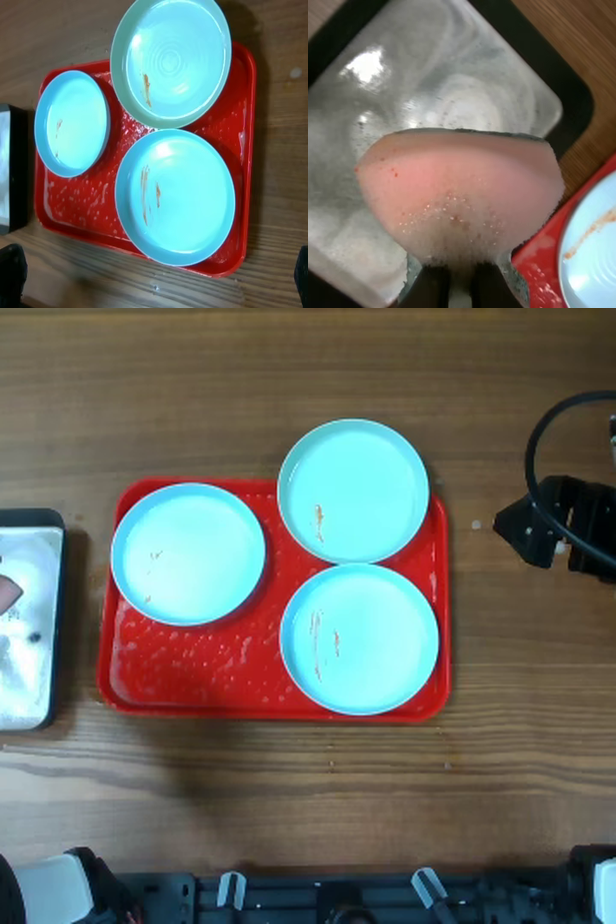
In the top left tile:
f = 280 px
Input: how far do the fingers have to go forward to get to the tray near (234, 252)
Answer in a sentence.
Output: Looking down the gripper's axis, the fingertips are behind the tray near (234, 252) by 19.7 centimeters.
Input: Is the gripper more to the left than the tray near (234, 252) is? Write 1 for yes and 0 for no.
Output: 1
